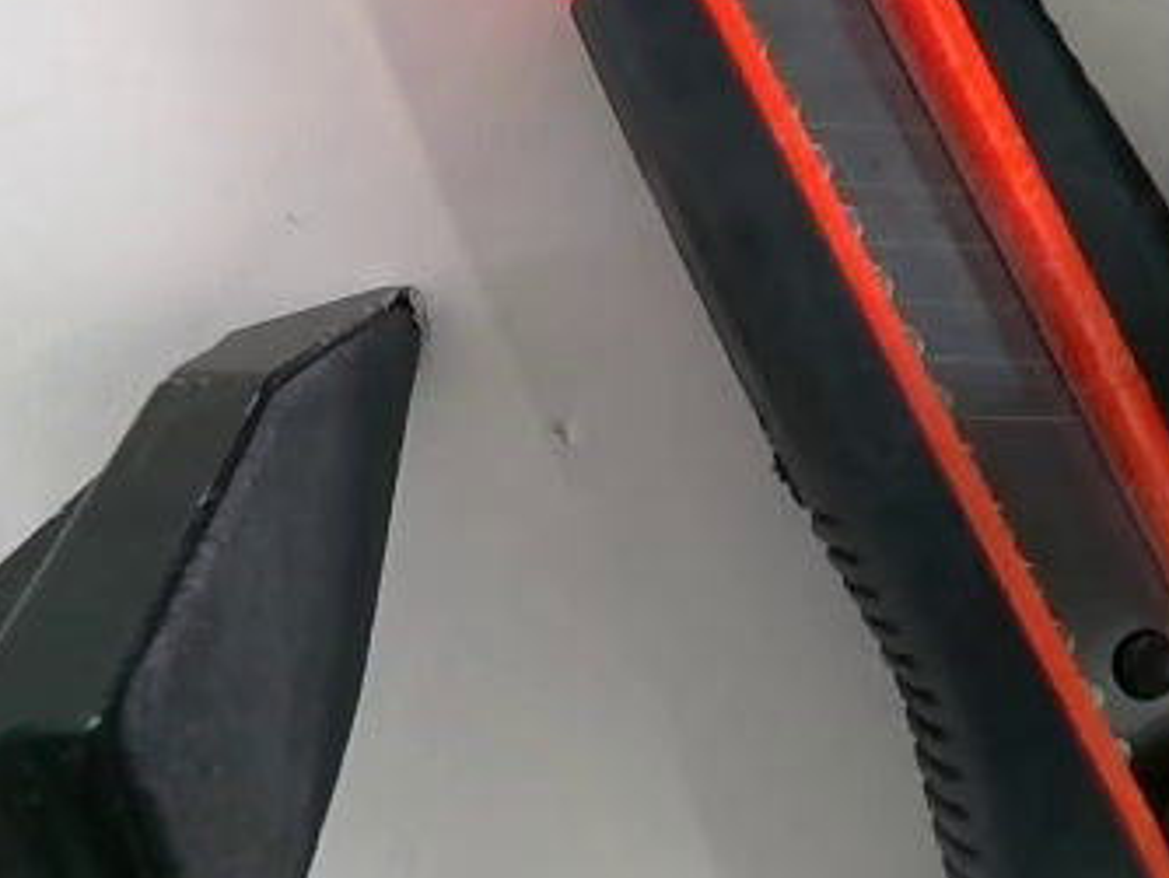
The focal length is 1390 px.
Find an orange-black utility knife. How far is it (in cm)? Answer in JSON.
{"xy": [1079, 522], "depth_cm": 9.4}
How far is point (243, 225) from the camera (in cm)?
10.2
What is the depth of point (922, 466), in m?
0.09
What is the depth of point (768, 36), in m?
0.10
